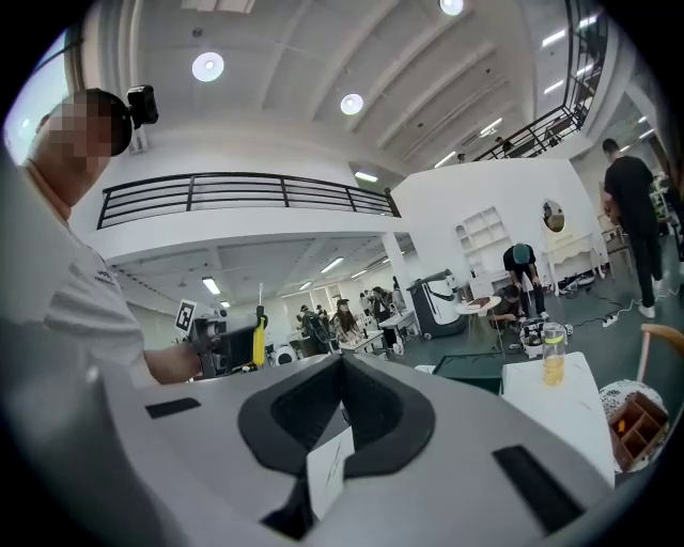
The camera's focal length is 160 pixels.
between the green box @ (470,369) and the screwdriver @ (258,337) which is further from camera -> The green box
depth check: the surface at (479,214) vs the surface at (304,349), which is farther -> The surface at (304,349)
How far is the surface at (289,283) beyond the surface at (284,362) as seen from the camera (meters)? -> About 3.60 m
